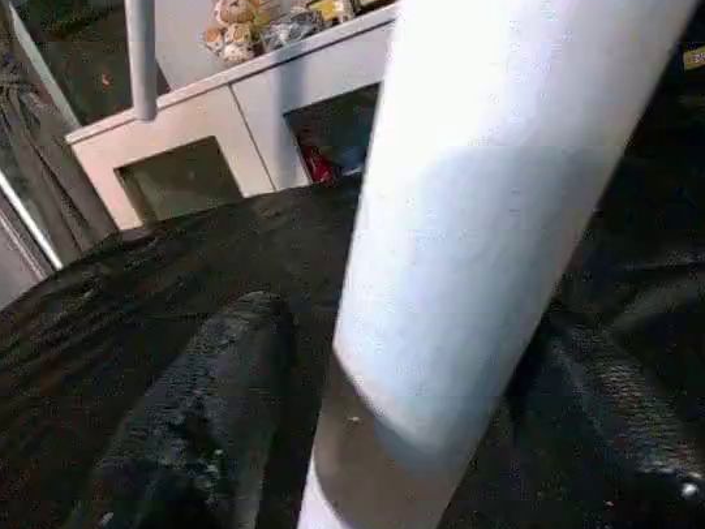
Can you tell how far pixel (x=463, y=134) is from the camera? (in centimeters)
6.9
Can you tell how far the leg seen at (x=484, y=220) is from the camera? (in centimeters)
7.2
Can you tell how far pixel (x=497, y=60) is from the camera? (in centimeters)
6.5
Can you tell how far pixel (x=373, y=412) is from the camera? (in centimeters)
9.0
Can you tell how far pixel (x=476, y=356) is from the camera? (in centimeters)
8.2
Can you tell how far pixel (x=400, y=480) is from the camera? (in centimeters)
9.4
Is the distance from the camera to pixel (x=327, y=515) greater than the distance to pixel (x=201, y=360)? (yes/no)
yes
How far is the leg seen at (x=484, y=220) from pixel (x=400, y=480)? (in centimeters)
5.2
